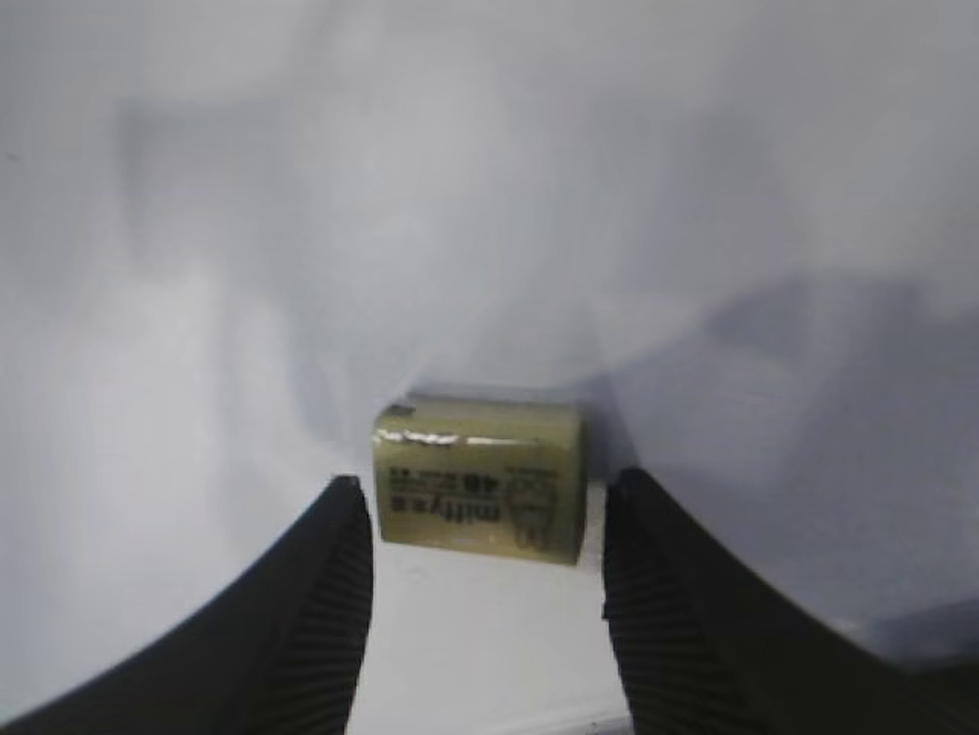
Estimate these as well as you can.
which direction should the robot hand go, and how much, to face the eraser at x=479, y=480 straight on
left: 0.1 cm / up: 1.1 cm
